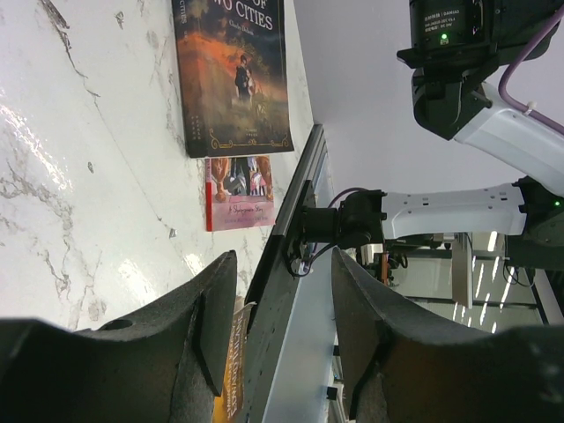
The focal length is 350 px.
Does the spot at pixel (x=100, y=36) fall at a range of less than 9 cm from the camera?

no

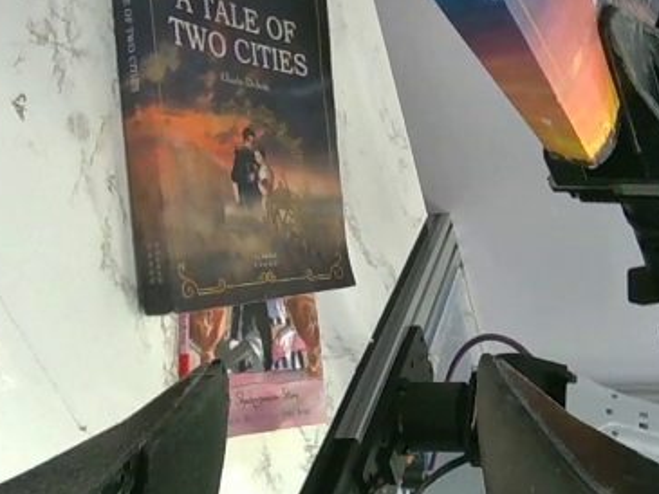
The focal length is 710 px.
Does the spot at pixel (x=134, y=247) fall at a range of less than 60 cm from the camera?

yes

